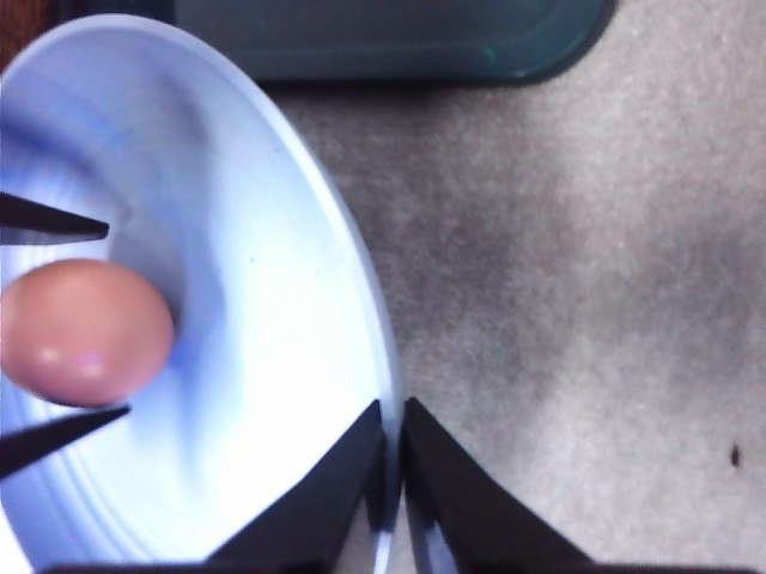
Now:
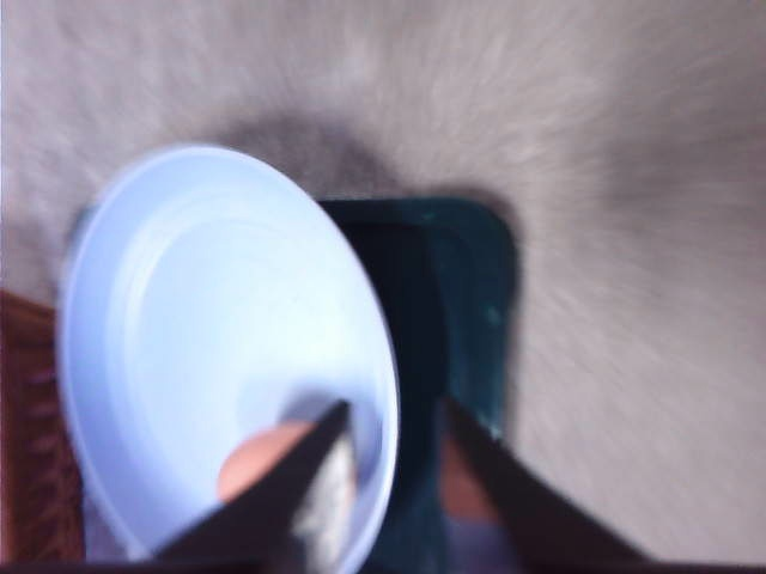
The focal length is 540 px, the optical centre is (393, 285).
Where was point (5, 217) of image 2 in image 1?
out of view
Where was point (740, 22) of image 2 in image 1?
out of view
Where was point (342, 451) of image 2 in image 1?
on the gripper
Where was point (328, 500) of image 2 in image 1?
on the gripper
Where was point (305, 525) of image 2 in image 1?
on the gripper
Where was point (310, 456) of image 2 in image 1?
on the gripper
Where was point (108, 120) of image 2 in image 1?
out of view
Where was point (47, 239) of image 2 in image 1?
out of view
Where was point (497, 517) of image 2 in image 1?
on the gripper
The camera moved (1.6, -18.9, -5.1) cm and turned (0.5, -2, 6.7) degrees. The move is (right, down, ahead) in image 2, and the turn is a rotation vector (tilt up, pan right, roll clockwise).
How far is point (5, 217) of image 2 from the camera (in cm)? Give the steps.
Match in image 1: out of view, so can't triangulate
Depth by eye ≈ 37.0 cm
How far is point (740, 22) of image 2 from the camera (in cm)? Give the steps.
Match in image 1: out of view, so can't triangulate
Depth by eye ≈ 14.6 cm
